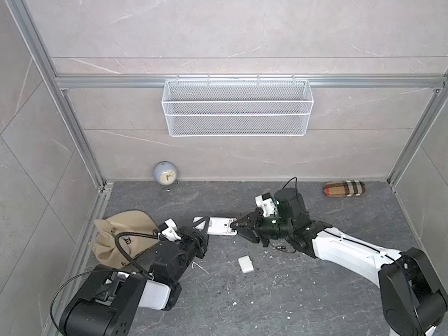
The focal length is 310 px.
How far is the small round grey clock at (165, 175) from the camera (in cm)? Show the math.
Edge pixels: (165, 159), (165, 191)
True size ≈ 12.4 cm
Size in the image = 191 − 159 = 32 px
Distance from the camera = focal length × true size ÷ size in the image = 310 × 12.4 ÷ 32 = 120.1 cm
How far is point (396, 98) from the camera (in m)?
1.000
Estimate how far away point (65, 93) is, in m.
0.966
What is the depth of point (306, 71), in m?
0.928
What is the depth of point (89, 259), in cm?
101.1
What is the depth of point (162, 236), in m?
0.839
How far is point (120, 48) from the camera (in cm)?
87.0
